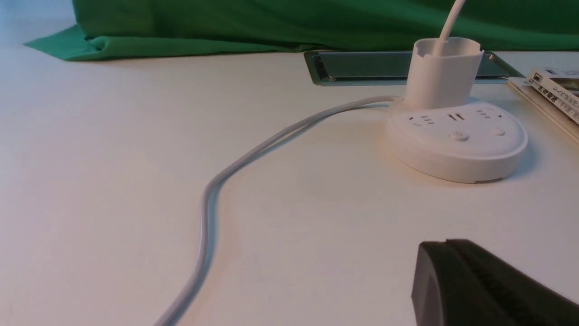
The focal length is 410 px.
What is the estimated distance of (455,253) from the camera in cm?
10.5

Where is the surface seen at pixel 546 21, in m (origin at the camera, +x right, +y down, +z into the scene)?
(0.375, -0.216, 0.602)

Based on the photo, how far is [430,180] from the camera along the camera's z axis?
373mm

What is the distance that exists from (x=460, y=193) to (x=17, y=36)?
25.93 inches

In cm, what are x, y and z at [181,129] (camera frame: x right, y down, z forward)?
(-11.6, -4.1, 43.3)

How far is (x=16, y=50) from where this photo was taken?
1.906 ft

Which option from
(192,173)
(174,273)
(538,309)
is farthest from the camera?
(192,173)

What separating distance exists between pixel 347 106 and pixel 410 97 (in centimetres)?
8.1

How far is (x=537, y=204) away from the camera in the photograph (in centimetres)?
35.0

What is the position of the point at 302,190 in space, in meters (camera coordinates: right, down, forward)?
(0.010, 0.020, 0.358)

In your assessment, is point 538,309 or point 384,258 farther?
point 384,258

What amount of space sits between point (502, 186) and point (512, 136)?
1.90 inches

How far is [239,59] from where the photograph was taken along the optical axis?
0.577 meters

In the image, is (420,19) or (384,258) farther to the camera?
(420,19)

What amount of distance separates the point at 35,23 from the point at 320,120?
0.526 m

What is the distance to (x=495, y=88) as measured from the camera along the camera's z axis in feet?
1.704

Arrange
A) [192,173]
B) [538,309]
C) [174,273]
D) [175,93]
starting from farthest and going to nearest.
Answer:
[175,93] > [192,173] > [174,273] > [538,309]

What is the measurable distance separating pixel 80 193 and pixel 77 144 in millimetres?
78

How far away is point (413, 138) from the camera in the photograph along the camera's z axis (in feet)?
1.225

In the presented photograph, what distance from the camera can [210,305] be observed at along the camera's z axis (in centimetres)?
26.8

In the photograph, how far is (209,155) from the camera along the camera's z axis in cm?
39.8

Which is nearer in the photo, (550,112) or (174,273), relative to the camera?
(174,273)

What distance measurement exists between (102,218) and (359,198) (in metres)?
0.212
